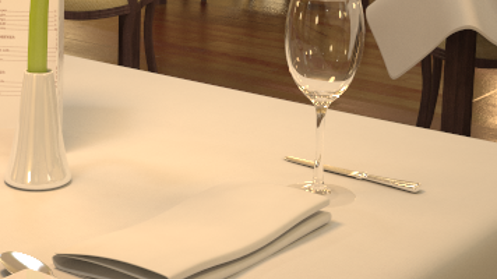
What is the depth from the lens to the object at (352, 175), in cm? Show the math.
Edge pixels: (285, 157), (421, 190)
Real size parallel to the image plane: about 16.4 cm
Apparent size = sqrt((421 - 285)^2 + (190 - 157)^2) = 140 px
Focal length: about 1240 px
Depth = focal length * real size / apparent size = 1240 * 16.4 / 140 = 145.3 cm
